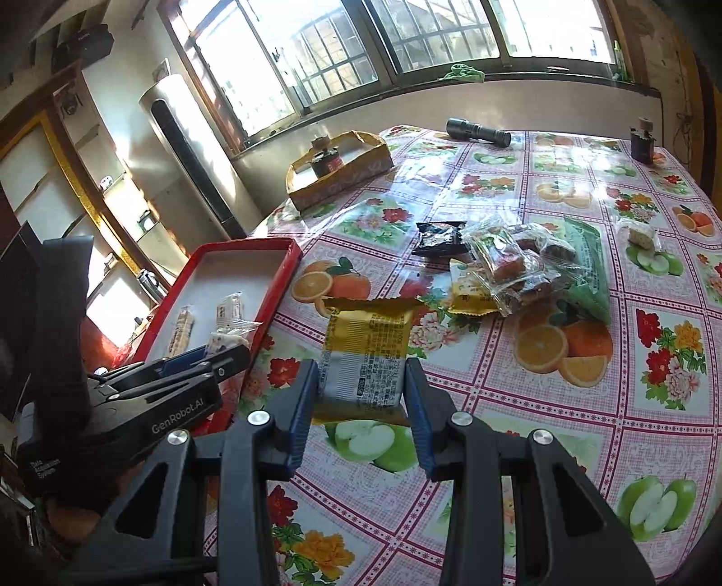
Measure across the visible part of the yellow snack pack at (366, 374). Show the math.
Real span: about 5.4 cm
Edges: (362, 418), (374, 299)
Span in the image = sqrt((374 - 362)^2 + (418 - 299)^2) = 120 px
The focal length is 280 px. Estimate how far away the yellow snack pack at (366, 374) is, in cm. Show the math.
Depth = focal length * real span / span in the image = 280 * 5.4 / 120 = 12.6 cm
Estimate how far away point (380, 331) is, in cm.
12.1
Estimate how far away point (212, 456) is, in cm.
6.2
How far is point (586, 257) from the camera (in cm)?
18.7
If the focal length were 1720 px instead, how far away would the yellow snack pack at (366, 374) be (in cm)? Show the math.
Depth = focal length * real span / span in the image = 1720 * 5.4 / 120 = 77.4 cm
